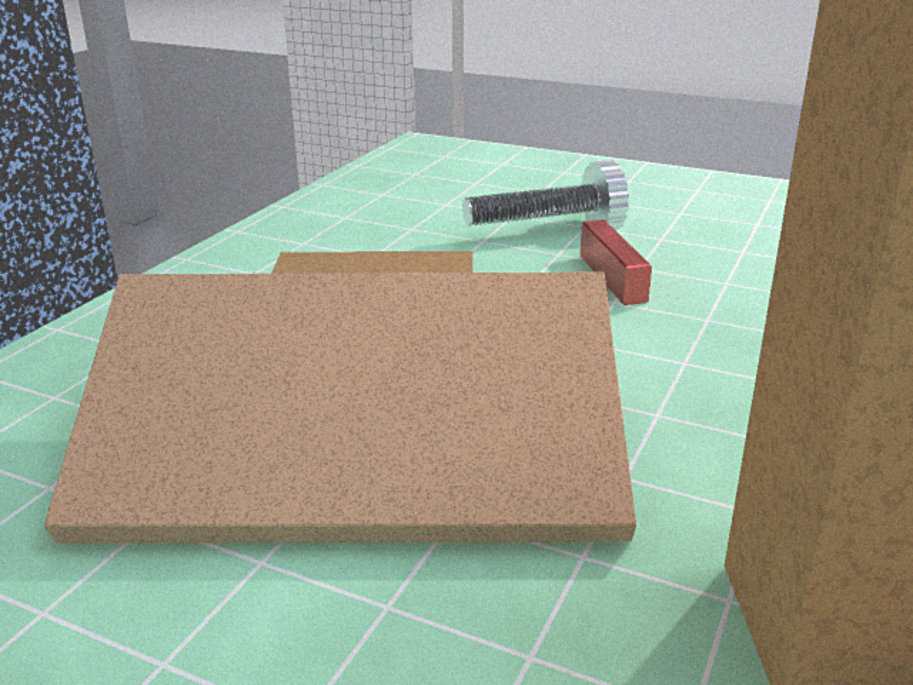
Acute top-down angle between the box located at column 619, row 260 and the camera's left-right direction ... 77°
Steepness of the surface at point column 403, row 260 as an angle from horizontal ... 0°
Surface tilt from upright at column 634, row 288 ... 0°
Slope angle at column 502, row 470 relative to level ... 24°
